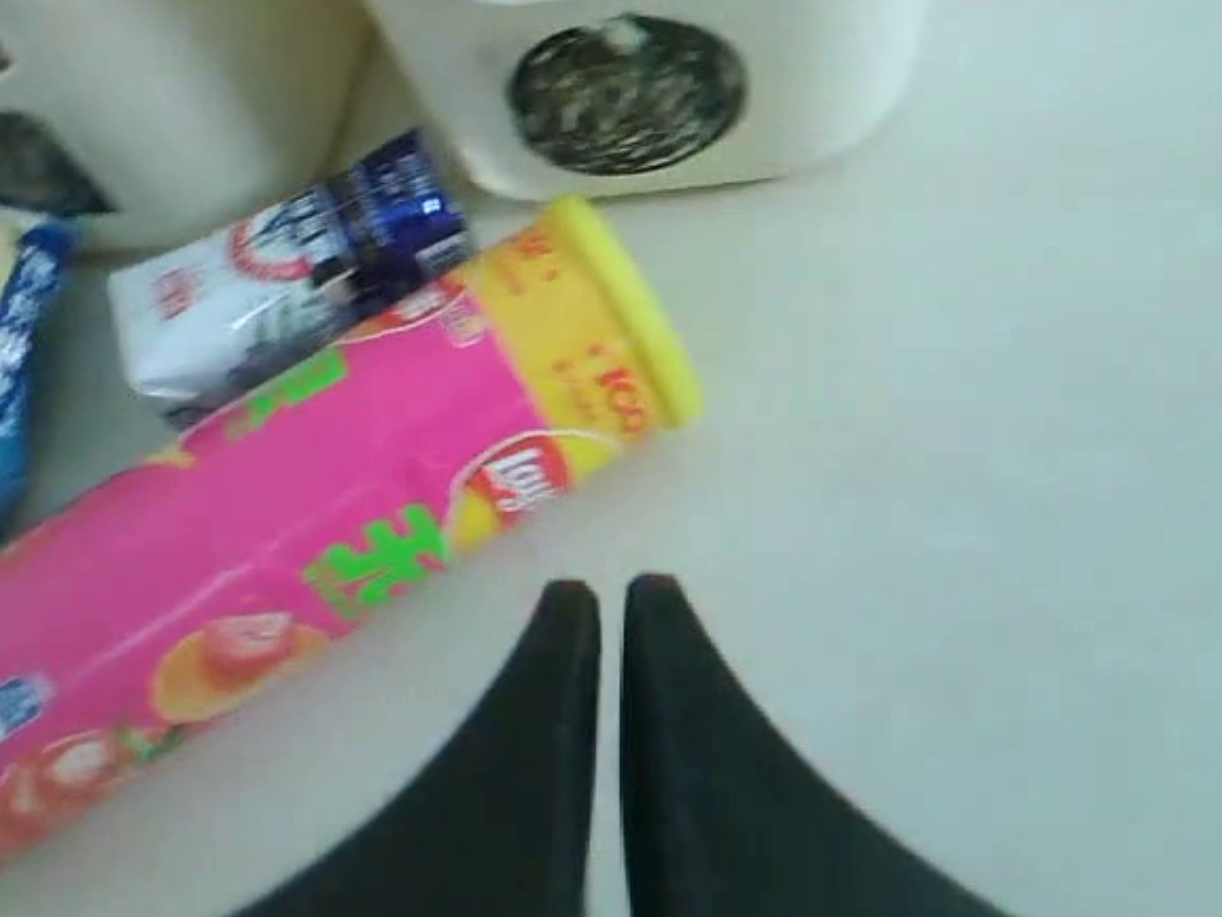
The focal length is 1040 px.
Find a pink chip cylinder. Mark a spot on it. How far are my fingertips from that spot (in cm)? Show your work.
Where the fingertips would meet: pixel (612, 648), depth ≈ 12.0 cm
Pink chip cylinder: pixel (257, 567), depth ≈ 25.4 cm
Ahead = object depth − fingertip depth = 25.4 − 12.0 = 13.4 cm
Right of the fingertips ≈ -8.6 cm
Down from the fingertips ≈ 1.6 cm
Straight-line distance = √(ahead² + right² + down²) = √(13.4² + (-8.6)² + 1.6²) = 16.0 cm
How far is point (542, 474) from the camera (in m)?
0.266
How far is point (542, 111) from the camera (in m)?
0.313
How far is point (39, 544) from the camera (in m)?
0.265
